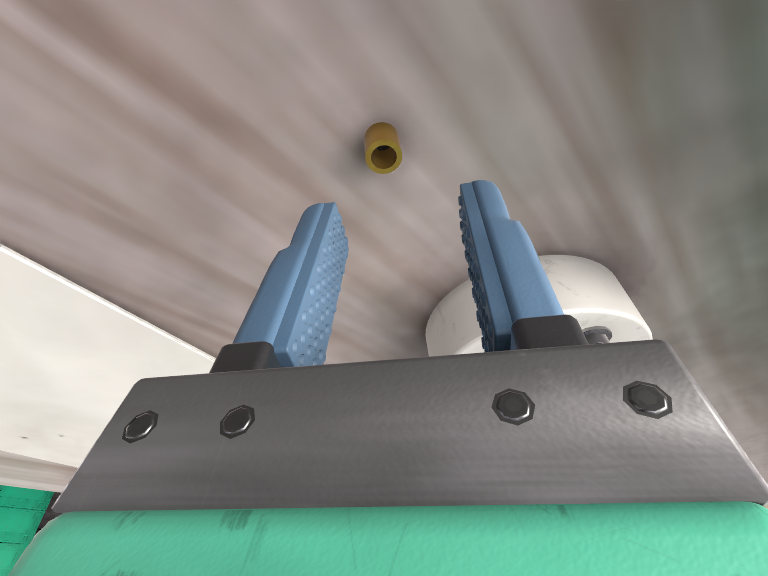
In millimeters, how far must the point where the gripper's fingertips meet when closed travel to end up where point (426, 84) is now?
75

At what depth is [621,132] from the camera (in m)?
0.18

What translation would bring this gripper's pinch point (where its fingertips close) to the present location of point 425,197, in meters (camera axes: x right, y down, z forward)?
(0.017, -0.026, 0.080)

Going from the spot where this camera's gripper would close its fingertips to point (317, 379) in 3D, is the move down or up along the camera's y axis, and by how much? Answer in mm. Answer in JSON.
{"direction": "down", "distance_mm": 35}

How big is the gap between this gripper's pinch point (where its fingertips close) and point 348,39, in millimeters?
79

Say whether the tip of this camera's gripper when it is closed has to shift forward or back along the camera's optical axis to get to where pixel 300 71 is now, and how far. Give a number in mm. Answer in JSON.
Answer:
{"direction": "forward", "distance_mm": 32}

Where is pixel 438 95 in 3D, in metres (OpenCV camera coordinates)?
(0.023, -0.082, 0.161)

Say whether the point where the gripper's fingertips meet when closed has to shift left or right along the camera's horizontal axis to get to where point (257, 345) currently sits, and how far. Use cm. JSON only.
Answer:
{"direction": "left", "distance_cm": 2.8}

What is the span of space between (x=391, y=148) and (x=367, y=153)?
0.061 feet

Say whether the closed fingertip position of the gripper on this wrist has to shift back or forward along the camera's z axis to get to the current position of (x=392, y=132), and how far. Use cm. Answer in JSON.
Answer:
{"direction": "forward", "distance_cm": 4.5}

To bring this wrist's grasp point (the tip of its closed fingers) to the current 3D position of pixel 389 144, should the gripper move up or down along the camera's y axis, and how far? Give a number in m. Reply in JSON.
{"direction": "up", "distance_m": 0.038}

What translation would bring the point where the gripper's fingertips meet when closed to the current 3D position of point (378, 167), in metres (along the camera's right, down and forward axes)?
(-0.008, -0.031, 0.048)

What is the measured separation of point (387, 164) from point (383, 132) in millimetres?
14

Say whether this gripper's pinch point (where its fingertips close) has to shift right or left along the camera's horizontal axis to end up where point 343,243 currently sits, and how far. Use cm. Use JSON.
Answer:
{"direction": "left", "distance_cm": 1.8}

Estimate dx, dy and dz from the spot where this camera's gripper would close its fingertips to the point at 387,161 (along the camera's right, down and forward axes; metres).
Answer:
(-0.004, -0.035, 0.052)

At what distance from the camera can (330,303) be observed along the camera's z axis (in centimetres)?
10.0

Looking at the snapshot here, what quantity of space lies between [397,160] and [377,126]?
18 millimetres

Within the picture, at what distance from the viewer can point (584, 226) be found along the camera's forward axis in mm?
222

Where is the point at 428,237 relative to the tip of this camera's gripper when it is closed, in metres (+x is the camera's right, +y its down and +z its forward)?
(0.021, -0.007, 0.101)

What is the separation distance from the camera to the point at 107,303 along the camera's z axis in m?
0.24
